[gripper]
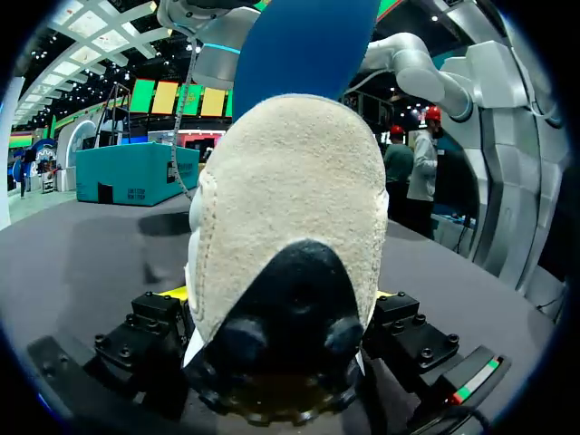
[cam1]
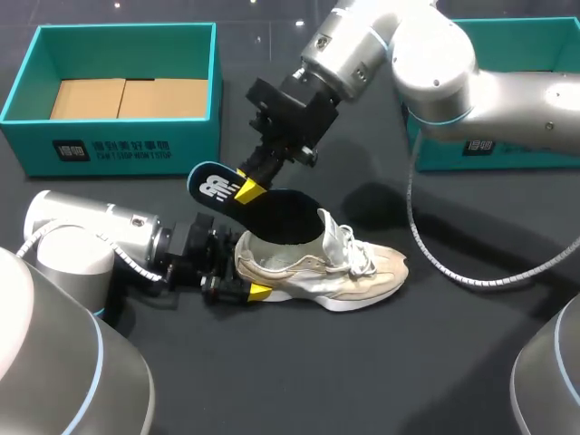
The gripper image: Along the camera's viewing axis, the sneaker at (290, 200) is 5.6 centimetres out.
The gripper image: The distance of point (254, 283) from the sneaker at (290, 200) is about 2.6 centimetres.
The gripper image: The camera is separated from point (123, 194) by 32.5 centimetres.
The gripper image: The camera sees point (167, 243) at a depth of 20.6 centimetres.
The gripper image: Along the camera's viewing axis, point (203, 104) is 405.4 centimetres out.
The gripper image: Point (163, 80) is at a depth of 351.9 centimetres.
